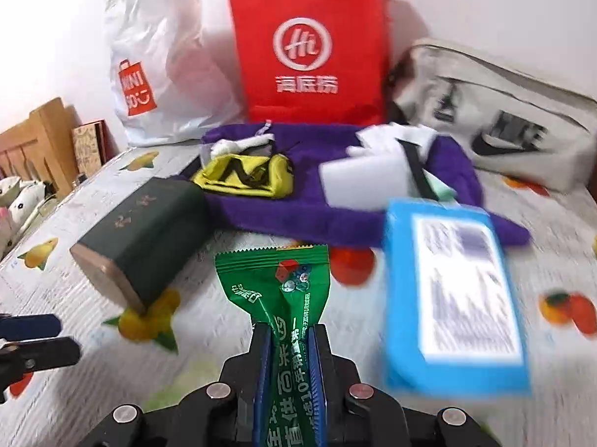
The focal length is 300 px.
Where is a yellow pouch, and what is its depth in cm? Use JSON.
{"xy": [235, 174], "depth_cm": 34.6}
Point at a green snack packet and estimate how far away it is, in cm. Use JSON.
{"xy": [282, 288], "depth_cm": 12.6}
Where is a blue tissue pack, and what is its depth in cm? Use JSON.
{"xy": [454, 336], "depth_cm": 14.2}
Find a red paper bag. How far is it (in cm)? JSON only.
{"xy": [312, 32], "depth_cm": 34.3}
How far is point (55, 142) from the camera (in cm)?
70.8
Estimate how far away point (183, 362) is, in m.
0.207
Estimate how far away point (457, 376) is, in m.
0.127
